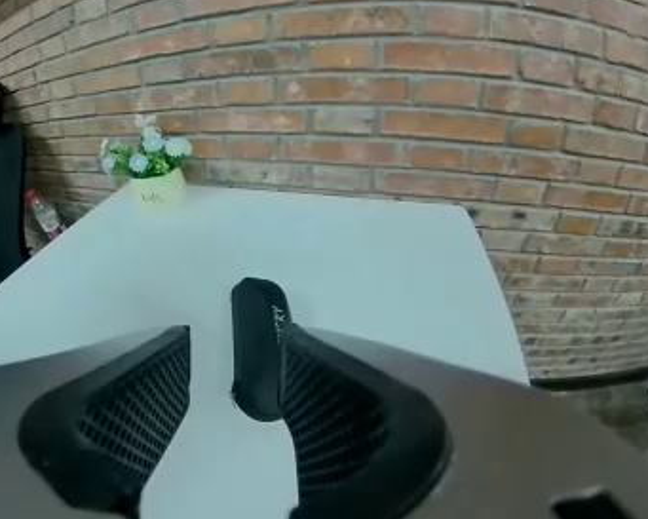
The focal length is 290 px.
Depth estimate for pixel (293, 419), please. Reply in plain English.
Answer: Depth: 0.113 m.
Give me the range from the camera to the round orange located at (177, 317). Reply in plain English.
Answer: I can't tell, because I don't see any round orange.
Pixel (263, 303) or pixel (116, 82): which one is nearer the camera? Reply in plain English.
Answer: Pixel (263, 303), by the look of it.
Let me know the depth of the table located at (384, 255). Reply in plain English.
Answer: Approximately 0.486 m.
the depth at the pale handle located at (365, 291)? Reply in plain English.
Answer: I can't spot any pale handle.
